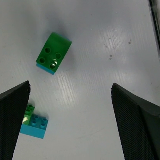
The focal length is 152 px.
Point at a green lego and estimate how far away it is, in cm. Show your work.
Pixel: (53, 51)
Endpoints: (43, 47), (63, 58)
Size in pixels = √((63 − 43)² + (58 − 47)²) = 23 px
Real size ≈ 3.1 cm
Distance = focal length × real size / size in pixels = 152 × 3.1 / 23 = 20.5 cm
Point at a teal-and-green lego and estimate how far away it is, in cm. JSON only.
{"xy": [34, 123], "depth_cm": 26.6}
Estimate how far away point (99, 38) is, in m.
0.26
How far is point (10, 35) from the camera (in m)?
0.26
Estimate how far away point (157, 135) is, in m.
0.07
